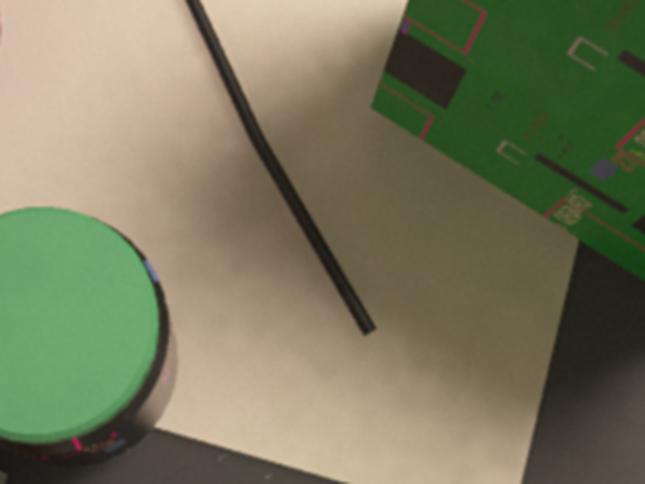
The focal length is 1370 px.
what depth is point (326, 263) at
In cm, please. ~53.5cm.
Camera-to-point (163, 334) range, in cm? ~43.8cm.
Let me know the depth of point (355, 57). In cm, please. ~55.9cm.
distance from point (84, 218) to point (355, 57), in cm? ~17.3cm.
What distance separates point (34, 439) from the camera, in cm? ~41.2cm.
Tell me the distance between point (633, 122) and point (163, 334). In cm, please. ~16.1cm.
